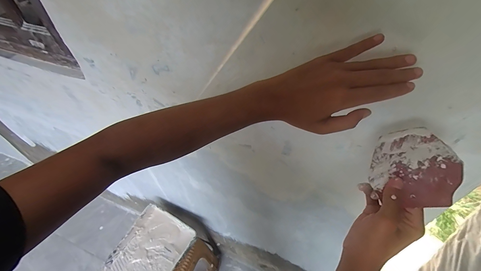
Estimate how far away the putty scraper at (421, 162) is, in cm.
30.7
